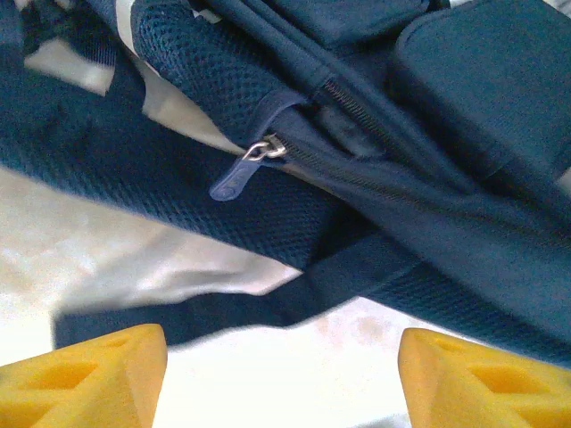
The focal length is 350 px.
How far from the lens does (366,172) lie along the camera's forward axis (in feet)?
0.496

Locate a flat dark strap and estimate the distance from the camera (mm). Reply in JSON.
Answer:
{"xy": [268, 308], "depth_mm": 183}

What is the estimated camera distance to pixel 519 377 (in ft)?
0.227

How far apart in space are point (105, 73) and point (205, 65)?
8.8cm

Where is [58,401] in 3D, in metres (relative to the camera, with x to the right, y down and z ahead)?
(-0.036, 0.031, 0.057)

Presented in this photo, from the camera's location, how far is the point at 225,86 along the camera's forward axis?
14.0cm

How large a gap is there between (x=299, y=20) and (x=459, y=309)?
0.158 metres

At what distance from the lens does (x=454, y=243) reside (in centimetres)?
15.2

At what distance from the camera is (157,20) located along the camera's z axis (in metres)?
0.142

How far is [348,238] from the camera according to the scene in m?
0.185

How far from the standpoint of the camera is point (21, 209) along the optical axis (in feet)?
0.522

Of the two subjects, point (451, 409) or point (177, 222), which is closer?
point (451, 409)

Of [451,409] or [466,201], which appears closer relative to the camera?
[451,409]

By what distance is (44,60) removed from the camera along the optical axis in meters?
0.181

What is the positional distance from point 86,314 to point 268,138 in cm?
11.6

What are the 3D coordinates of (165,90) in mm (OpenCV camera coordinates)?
(-68, -75, 208)

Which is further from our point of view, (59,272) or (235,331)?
(235,331)

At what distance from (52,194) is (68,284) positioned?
0.044m
